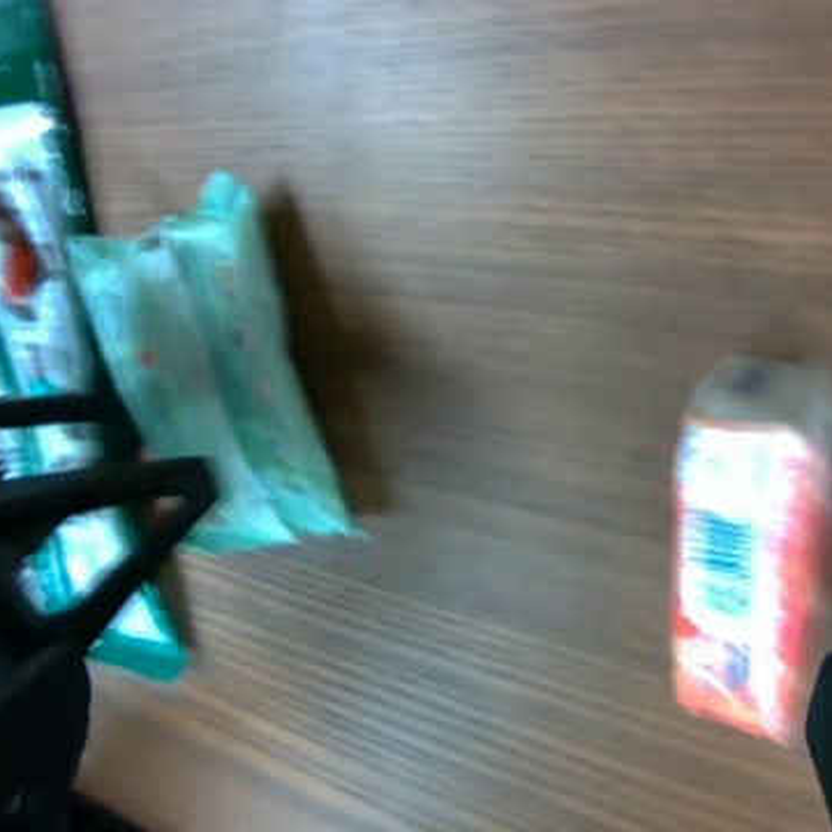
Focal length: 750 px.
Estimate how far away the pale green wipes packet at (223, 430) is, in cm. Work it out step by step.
Physical size ≈ 11.8 cm
Edge pixels: (160, 225), (259, 545)
Apparent size = √((259 - 160)² + (545 - 225)²) = 335 px
Distance = focal length × physical size / apparent size = 750 × 11.8 / 335 = 26.4 cm
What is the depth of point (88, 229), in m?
0.294
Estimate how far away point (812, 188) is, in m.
0.175
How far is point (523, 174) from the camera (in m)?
0.207
